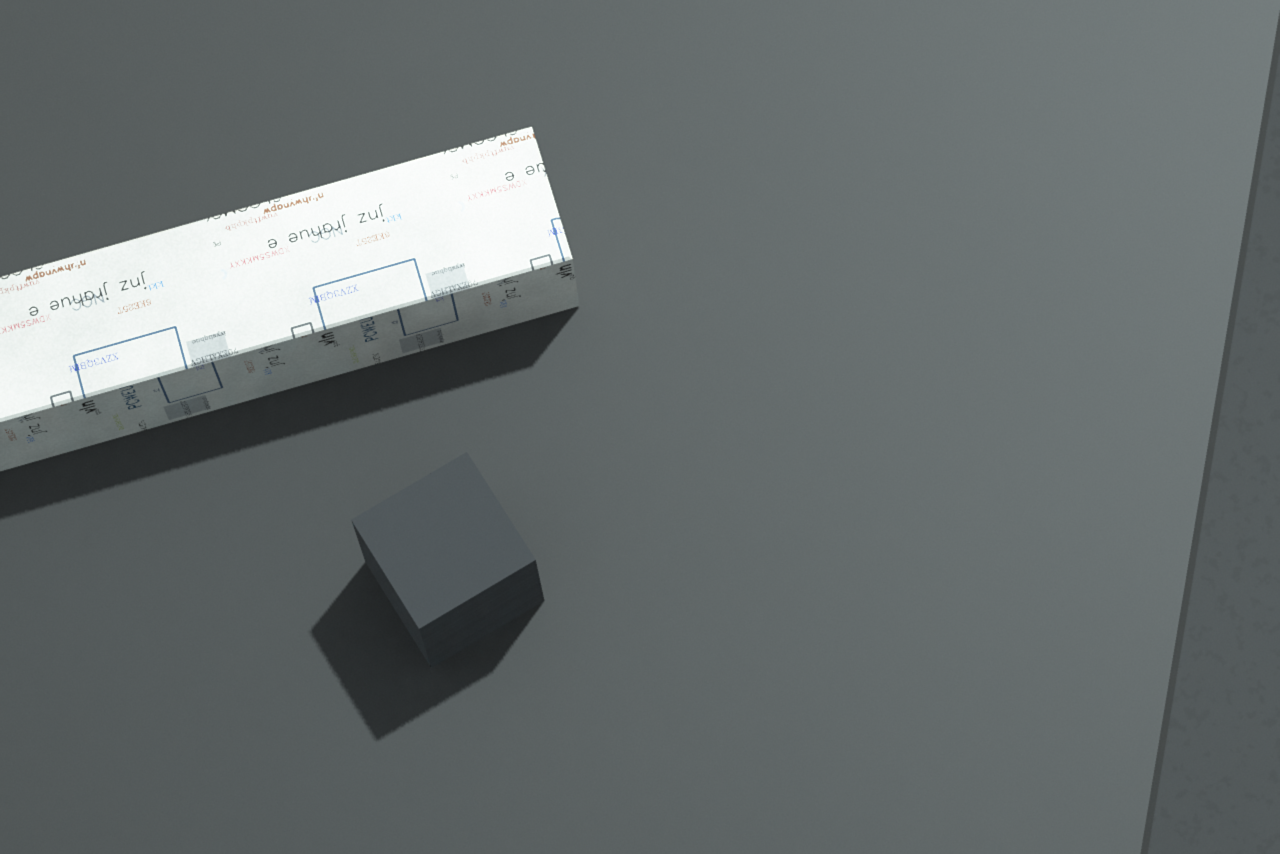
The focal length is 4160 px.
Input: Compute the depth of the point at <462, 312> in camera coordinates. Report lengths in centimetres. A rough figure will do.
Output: 116
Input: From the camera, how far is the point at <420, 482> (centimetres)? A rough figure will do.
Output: 113
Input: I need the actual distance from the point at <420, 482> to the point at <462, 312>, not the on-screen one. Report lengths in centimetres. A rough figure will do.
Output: 6
